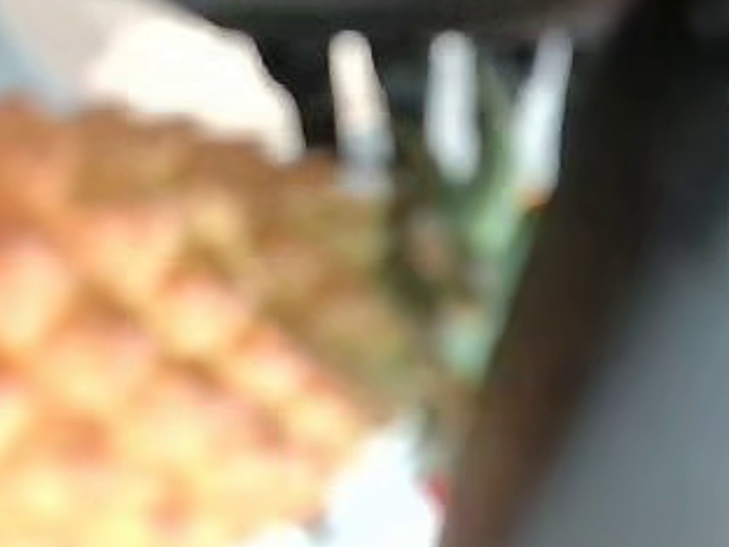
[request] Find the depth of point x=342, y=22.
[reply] Approx. 0.068m.
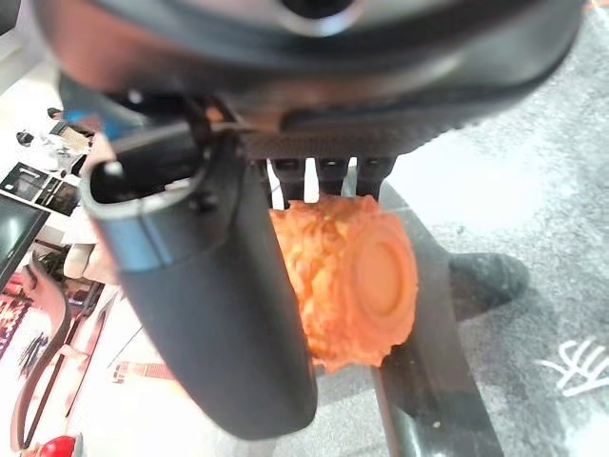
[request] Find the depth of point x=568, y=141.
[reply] Approx. 0.131m.
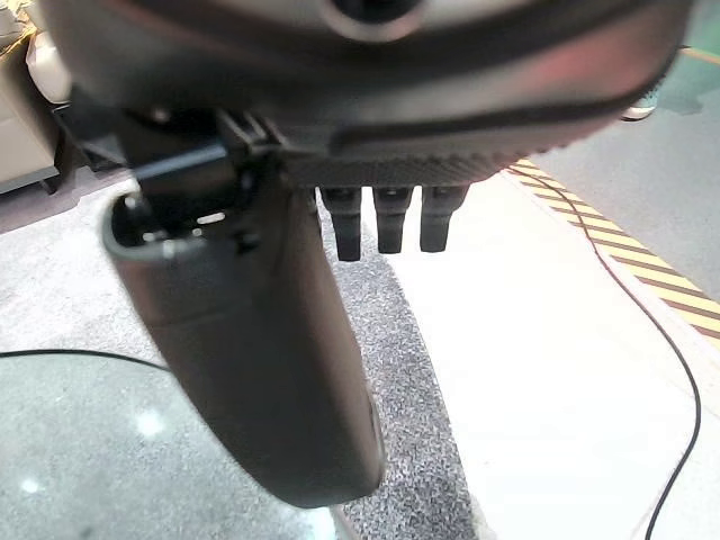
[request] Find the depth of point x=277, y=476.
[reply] Approx. 0.070m.
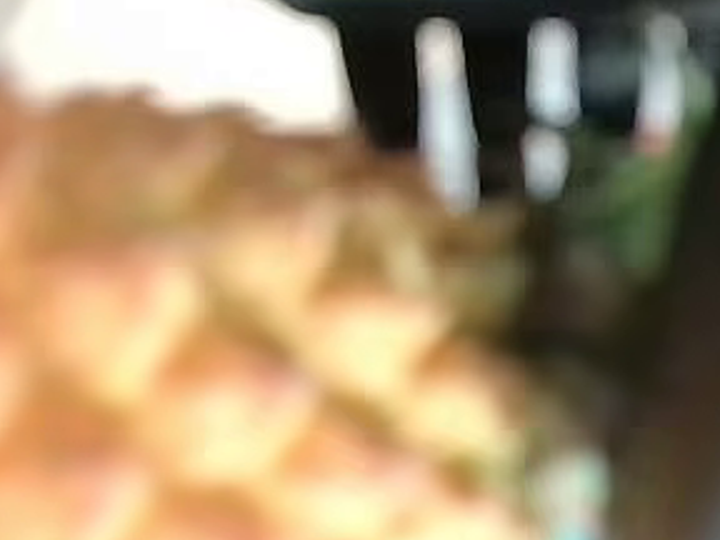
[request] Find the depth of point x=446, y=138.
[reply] Approx. 0.133m.
